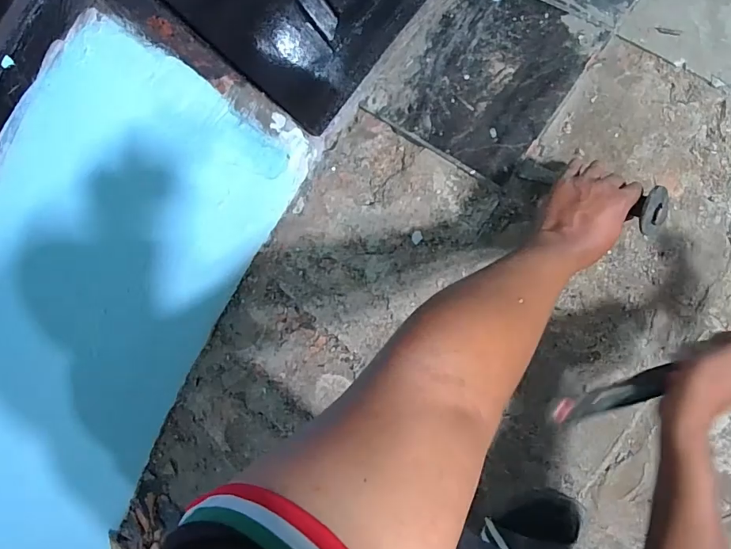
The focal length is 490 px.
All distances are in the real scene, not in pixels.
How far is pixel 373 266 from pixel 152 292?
32.1 centimetres

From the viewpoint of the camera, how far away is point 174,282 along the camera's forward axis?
649 millimetres

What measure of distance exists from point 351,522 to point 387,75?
68.2cm

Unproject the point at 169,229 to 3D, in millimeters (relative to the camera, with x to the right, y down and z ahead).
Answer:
(-259, -50, 600)

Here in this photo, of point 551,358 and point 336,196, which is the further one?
point 336,196

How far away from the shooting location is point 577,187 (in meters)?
0.47

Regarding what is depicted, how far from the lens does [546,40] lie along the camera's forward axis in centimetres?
63.0

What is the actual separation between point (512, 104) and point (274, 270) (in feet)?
1.46

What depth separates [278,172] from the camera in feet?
2.35

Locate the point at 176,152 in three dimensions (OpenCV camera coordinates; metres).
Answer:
(-0.233, -0.134, 0.544)

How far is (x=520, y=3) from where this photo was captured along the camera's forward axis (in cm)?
65.6

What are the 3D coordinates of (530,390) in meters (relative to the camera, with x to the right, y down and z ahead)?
(0.203, 0.151, 0.587)

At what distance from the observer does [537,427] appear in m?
0.57

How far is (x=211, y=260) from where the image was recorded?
0.69m

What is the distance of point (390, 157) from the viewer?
2.438ft

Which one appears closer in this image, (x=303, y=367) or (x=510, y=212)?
(x=510, y=212)

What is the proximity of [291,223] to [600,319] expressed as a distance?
1.572 ft

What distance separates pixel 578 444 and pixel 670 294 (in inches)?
8.92

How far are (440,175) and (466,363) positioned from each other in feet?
1.45

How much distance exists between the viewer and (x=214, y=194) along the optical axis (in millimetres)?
637

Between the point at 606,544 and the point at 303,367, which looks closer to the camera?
the point at 606,544
